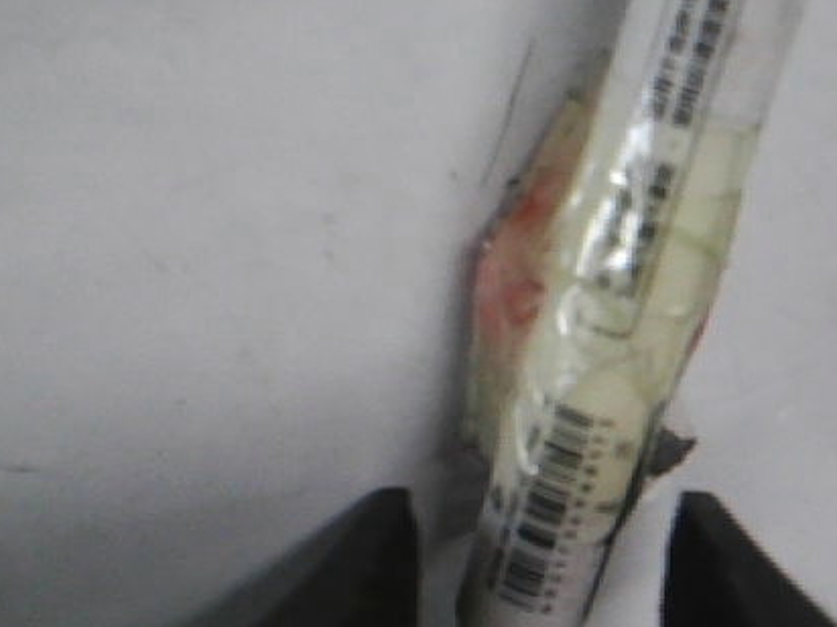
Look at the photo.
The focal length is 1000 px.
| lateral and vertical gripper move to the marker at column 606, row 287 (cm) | 0.6 to the right / 3.9 up |
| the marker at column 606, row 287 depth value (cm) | 9.1 |
